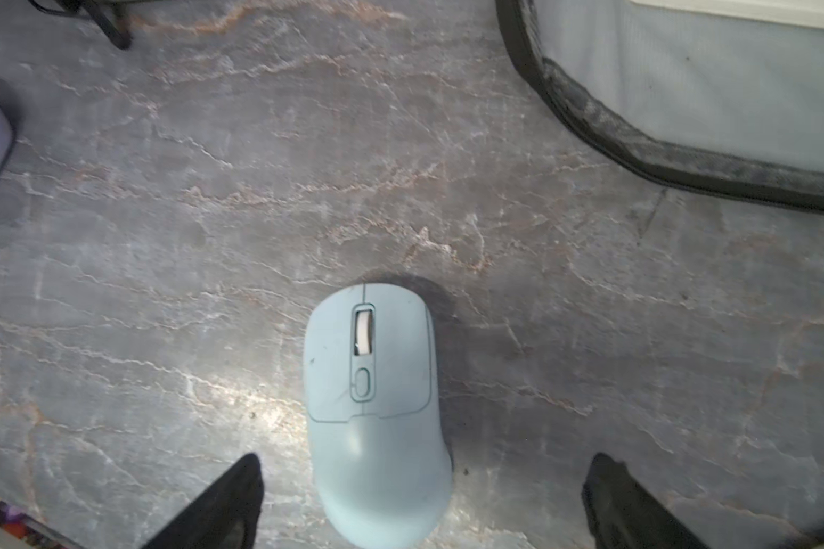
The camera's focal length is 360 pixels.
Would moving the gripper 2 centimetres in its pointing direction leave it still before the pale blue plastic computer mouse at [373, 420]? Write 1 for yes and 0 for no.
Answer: 1
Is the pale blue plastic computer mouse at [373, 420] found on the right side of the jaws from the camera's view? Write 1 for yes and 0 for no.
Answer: 0
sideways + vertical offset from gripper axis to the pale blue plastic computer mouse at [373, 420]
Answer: left by 1.8 centimetres, down by 2.1 centimetres
